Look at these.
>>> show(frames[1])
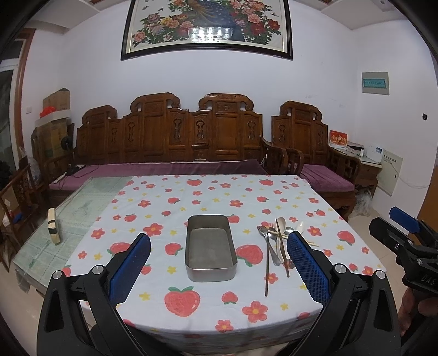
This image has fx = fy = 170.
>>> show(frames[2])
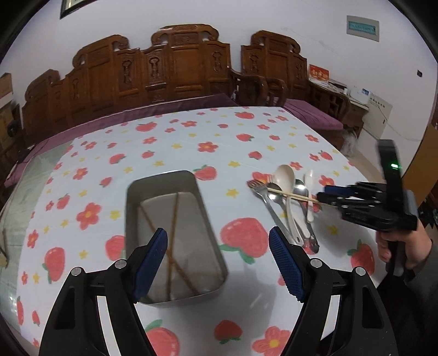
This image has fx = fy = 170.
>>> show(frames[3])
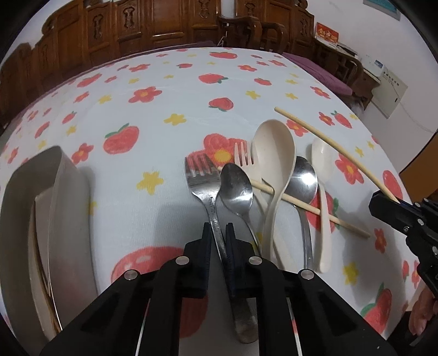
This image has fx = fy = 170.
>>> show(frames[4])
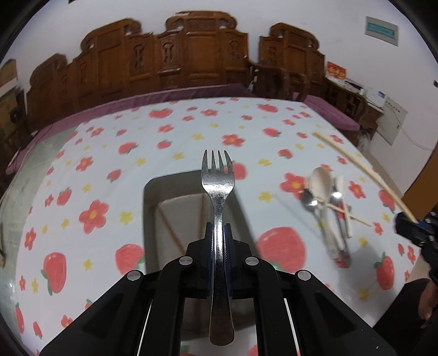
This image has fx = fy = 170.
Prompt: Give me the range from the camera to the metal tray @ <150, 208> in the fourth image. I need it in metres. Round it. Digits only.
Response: 0.2

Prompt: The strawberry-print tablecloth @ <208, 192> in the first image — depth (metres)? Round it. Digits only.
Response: 0.8

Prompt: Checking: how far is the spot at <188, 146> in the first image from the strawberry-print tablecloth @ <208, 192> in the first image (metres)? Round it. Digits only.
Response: 0.9

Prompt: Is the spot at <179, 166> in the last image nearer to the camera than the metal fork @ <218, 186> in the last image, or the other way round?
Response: metal fork @ <218, 186> in the last image

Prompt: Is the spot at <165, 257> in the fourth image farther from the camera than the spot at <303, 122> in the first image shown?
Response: no

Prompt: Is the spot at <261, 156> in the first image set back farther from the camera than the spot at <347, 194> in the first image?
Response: yes

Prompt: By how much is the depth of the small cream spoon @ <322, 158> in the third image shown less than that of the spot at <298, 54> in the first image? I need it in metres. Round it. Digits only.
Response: 1.1

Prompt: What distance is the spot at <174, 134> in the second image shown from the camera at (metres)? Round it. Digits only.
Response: 0.5

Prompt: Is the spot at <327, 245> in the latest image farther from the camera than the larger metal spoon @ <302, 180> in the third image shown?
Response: yes

